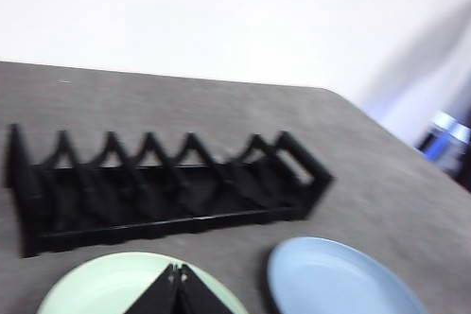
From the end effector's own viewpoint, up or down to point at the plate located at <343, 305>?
Down.
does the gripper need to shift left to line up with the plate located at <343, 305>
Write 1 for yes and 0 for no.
0
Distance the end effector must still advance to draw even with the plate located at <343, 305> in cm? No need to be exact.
31 cm.
